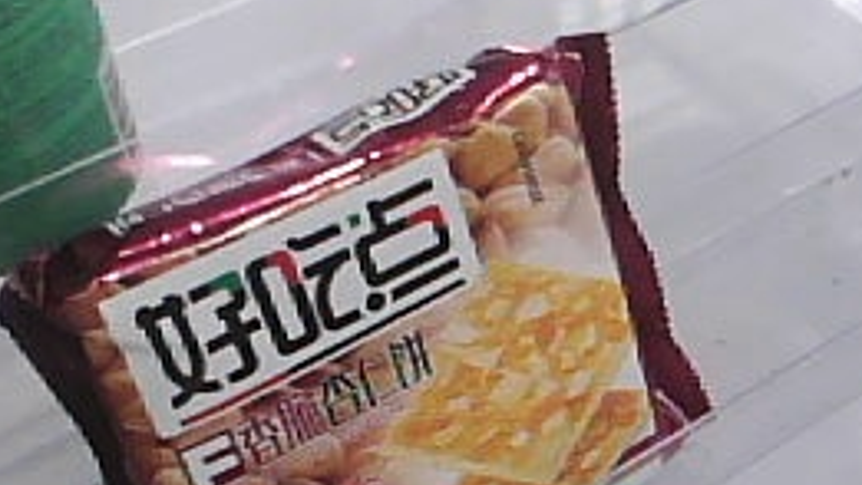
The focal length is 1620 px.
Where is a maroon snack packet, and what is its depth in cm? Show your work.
Pixel: (407, 301)
Edges: (105, 484), (640, 232)
Size in the image = sqrt((640 - 105)^2 + (484 - 232)^2) = 591 px
Real size: about 13.8 cm
Distance from the camera = focal length * real size / size in the image = 1620 * 13.8 / 591 = 37.8 cm
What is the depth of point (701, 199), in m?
0.52
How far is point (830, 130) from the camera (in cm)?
54.7
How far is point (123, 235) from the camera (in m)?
0.34
